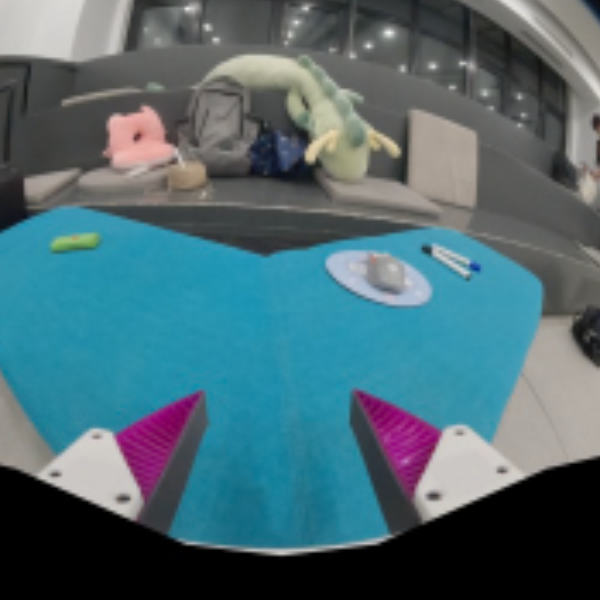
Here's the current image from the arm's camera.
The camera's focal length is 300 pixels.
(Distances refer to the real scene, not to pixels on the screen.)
What is the distance between the spot at pixel (255, 433) and the spot at pixel (56, 138), measured point to point?
Close to 167.8 centimeters.

Give the 3D distance separating the spot at pixel (492, 402) and the spot at pixel (306, 474).
Straight line: 24.4 centimeters.

how far apart the spot at pixel (104, 416) and the spot at pixel (454, 440)
Roughly 27.6 centimeters in a straight line.

The spot at pixel (104, 416) is less than 10 centimeters from camera, true? Reply YES or NO.
NO

Quick one: how much further out is the spot at pixel (56, 138) than the spot at pixel (255, 433)?
Around 71.7 centimeters, I think.

